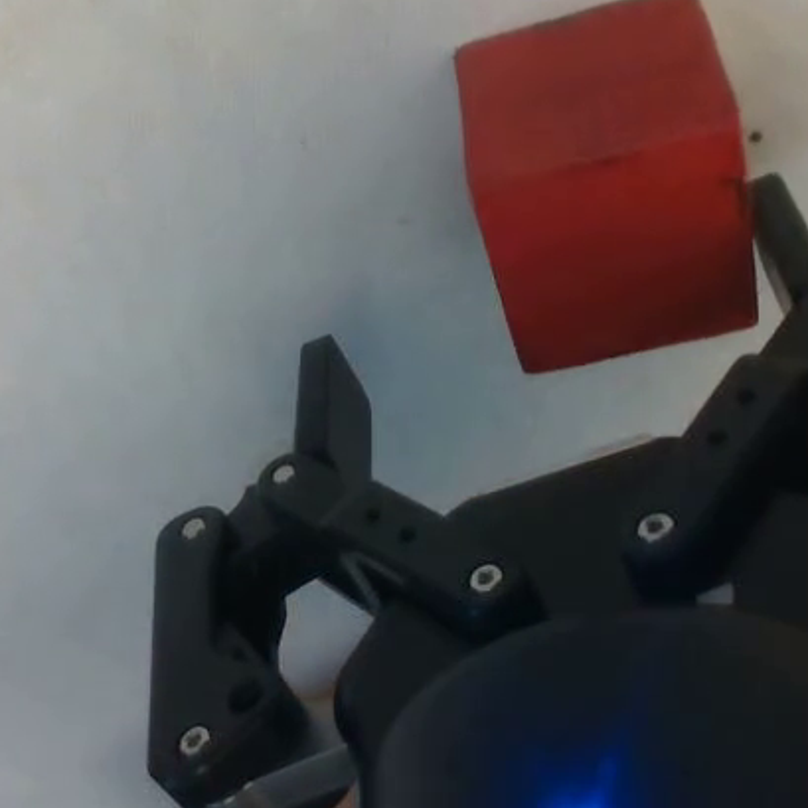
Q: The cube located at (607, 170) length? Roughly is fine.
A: 0.07 m.
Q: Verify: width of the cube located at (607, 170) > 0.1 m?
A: No.
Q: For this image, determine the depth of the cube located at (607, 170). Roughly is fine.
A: 0.20 m.
